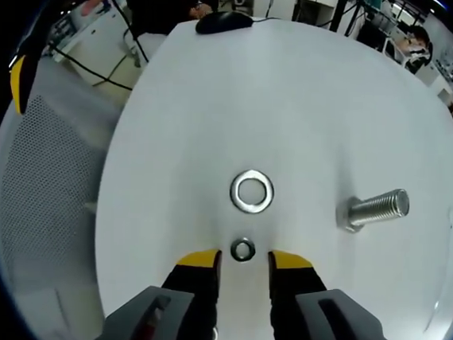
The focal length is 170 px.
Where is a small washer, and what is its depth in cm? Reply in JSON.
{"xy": [242, 249], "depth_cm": 12.2}
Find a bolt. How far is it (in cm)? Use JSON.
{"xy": [373, 209], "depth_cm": 8.6}
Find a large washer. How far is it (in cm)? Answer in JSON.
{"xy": [253, 192], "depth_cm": 13.5}
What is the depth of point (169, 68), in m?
0.187
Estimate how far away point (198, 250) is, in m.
0.122
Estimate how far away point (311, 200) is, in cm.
13.3
